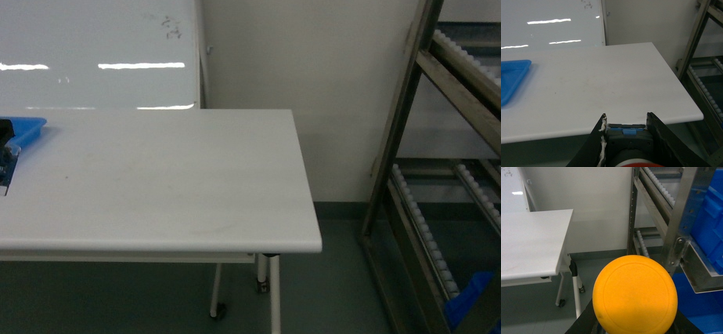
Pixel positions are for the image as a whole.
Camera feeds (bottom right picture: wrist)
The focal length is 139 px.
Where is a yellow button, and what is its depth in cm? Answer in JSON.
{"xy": [635, 293], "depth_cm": 6.8}
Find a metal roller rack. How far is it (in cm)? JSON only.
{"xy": [678, 219], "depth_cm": 39.8}
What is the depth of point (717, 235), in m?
0.346
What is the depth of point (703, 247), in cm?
41.0
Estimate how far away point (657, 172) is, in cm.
100.2
